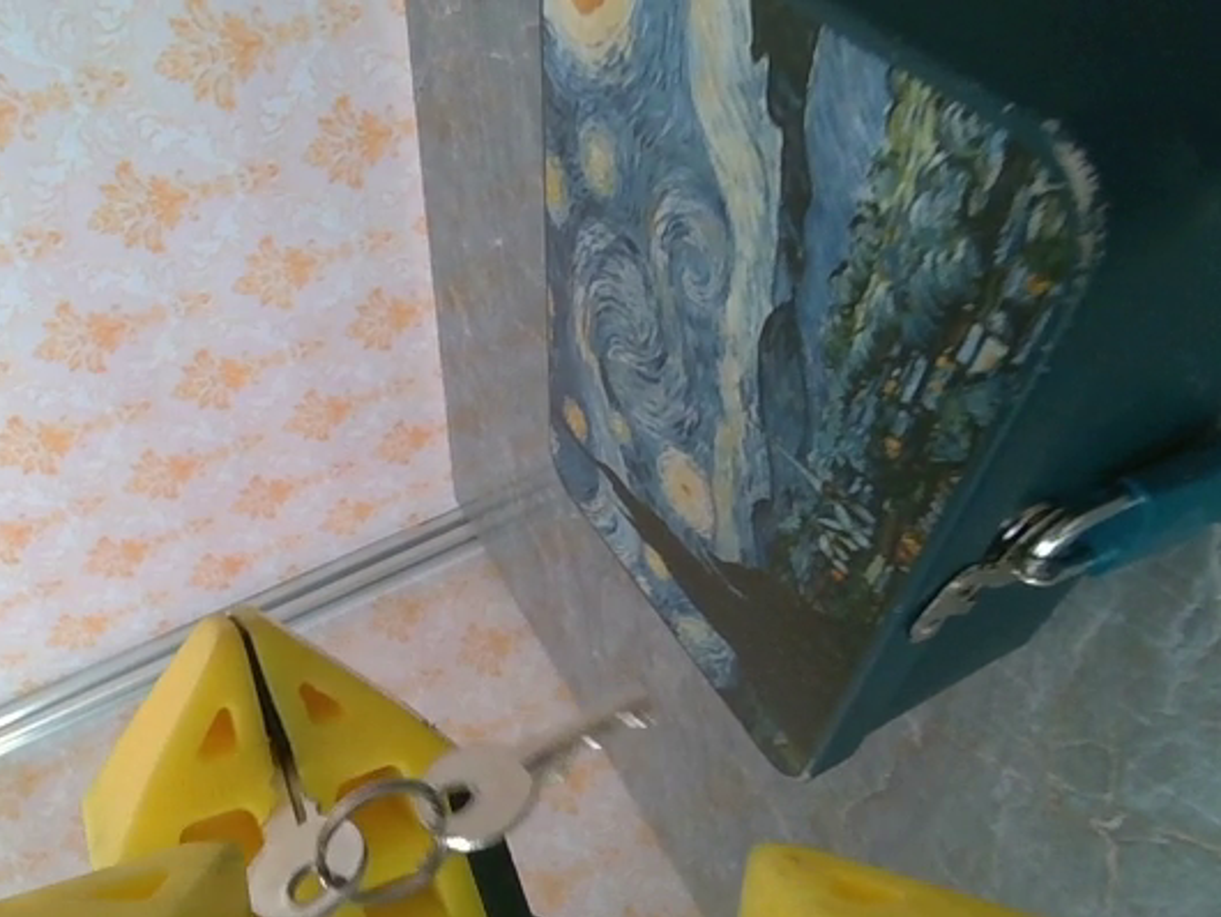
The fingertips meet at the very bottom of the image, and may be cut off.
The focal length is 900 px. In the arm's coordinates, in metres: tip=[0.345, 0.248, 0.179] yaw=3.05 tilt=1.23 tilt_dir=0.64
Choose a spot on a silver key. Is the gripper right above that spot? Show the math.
Silver key: pixel (291, 858)
Where the gripper would land: (1137, 557)
Gap right in the picture ≈ -0.014 m
Gap up in the picture ≈ -0.015 m
Picture right, in the arm's axes = (cos(yaw), sin(yaw)) = (cos(3.05), sin(3.05)) = (-0.996, 0.091)
Picture up, in the arm's axes = (-sin(yaw), cos(yaw)) = (-0.091, -0.996)
Move = gap right × picture right + gap up × picture up = -0.014 × (-0.996, 0.091) + (-0.015) × (-0.091, -0.996) = (0.015, 0.014) m
Target = tip + move = (0.345, 0.248) + (0.015, 0.014) = (0.360, 0.262) m
Distance to move = √(0.015² + 0.014²) = 0.021 m
Lined up (within 0.02 m)? 0.021 ≥ 0.02, so no
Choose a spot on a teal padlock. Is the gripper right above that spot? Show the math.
Teal padlock: pixel (1157, 491)
Where the gripper would land: (1137, 557)
Gap right in the picture ≈ -0.011 m (measured parallel to the ground, though from here the point appears right of the landing spot)
Gap up in the picture ≈ -0.042 m (measured parallel to the ground, though from here the point appears above the landing spot)
Picture right, in the arm's axes = (cos(yaw), sin(yaw)) = (cos(3.05), sin(3.05)) = (-0.996, 0.091)
Picture up, in the arm's axes = (-sin(yaw), cos(yaw)) = (-0.091, -0.996)
Move = gap right × picture right + gap up × picture up = -0.011 × (-0.996, 0.091) + (-0.042) × (-0.091, -0.996) = (0.015, 0.041) m
Target = tip + move = (0.345, 0.248) + (0.015, 0.041) = (0.360, 0.289) m
Distance to move = √(0.015² + 0.041²) = 0.044 m
Lined up (within 0.02 m)? 0.044 ≥ 0.02, so no
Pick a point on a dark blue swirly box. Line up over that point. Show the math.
Dark blue swirly box: pixel (784, 323)
Where the gripper would land: (1137, 557)
Gap right in the picture ≈ -0.061 m
Gap up in the picture ≈ -0.024 m (measured parallel to the ground, though from here the point appears above the landing spot)
Picture right, in the arm's axes = (cos(yaw), sin(yaw)) = (cos(3.05), sin(3.05)) = (-0.996, 0.091)
Picture up, in the arm's axes = (-sin(yaw), cos(yaw)) = (-0.091, -0.996)
Move = gap right × picture right + gap up × picture up = -0.061 × (-0.996, 0.091) + (-0.024) × (-0.091, -0.996) = (0.063, 0.018) m
Target = tip + move = (0.345, 0.248) + (0.063, 0.018) = (0.408, 0.266) m
Distance to move = √(0.063² + 0.018²) = 0.066 m
Already lined up (within 0.02 m)? 0.066 ≥ 0.02, so no
